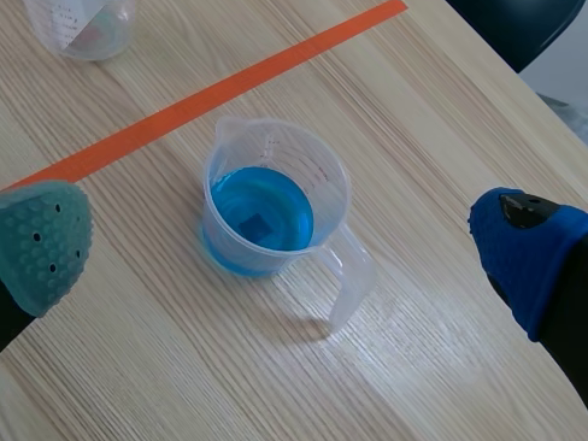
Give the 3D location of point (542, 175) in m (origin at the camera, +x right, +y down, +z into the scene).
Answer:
(0.272, -0.049, 0.495)

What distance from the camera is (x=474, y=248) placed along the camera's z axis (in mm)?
429

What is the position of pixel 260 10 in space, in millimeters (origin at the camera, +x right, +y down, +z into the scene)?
(-33, -209, 459)

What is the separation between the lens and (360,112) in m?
0.449

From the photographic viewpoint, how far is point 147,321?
326 mm

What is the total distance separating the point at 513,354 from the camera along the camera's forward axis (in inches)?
15.77

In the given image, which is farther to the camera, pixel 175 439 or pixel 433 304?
pixel 433 304

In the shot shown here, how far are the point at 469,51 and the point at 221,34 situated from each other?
0.967 feet

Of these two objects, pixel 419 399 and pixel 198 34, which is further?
pixel 198 34

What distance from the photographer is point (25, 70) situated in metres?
0.364

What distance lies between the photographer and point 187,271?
1.133 feet

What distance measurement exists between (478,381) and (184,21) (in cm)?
40.4

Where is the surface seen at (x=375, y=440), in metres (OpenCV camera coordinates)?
(0.058, 0.157, 0.341)

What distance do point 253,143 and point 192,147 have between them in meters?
0.082

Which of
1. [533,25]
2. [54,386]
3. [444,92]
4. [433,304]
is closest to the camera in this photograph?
[54,386]

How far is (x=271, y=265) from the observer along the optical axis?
1.015 ft

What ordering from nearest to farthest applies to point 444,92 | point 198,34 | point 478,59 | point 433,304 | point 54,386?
point 54,386 → point 433,304 → point 198,34 → point 444,92 → point 478,59

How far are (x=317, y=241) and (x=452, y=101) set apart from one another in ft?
0.906

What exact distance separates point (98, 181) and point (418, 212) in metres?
0.268

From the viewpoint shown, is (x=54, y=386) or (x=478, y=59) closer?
(x=54, y=386)

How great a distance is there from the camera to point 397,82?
1.572ft

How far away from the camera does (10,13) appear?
0.377m

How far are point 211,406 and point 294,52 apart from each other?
12.58 inches
